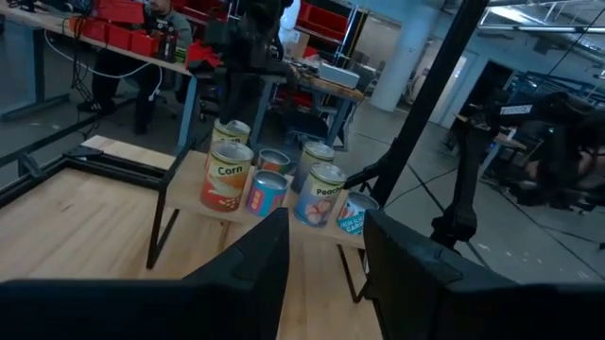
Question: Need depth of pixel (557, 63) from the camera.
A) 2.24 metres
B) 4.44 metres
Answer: B) 4.44 metres

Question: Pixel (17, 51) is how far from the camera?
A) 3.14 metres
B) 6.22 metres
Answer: A) 3.14 metres

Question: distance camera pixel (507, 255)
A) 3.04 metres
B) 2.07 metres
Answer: A) 3.04 metres

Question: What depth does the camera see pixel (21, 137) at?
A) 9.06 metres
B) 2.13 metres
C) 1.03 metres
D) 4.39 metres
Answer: B) 2.13 metres

